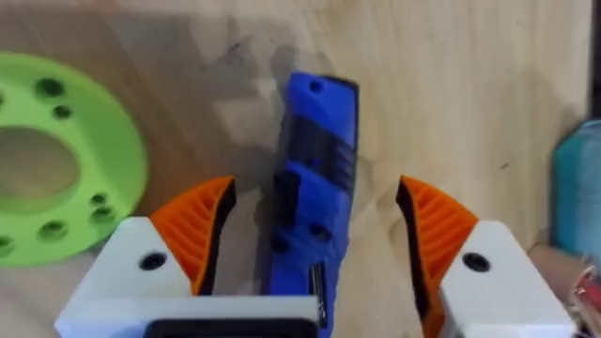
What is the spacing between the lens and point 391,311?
35.0 centimetres

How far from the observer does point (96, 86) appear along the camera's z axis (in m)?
0.139

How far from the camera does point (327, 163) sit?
0.654 ft

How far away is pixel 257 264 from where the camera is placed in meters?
0.239

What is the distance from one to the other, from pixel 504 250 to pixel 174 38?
165 millimetres

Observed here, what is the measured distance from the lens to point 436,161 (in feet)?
0.996

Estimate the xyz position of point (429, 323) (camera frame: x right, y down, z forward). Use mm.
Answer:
(38, 49, 105)

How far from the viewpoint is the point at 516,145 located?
367 mm

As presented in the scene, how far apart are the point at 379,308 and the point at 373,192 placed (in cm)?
13.6

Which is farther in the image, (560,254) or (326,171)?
(560,254)

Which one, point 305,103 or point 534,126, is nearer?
point 305,103

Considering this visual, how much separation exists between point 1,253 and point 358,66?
0.208 meters

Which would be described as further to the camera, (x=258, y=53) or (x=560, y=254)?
(x=560, y=254)

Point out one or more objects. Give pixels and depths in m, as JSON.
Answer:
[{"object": "blue screwdriver", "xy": [319, 141], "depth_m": 0.199}]

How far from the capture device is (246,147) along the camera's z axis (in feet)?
0.668

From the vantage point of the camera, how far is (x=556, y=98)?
1.241 ft

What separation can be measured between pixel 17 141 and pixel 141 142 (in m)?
0.049

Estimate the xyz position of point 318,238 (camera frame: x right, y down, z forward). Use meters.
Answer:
(0.008, 0.042, 0.197)
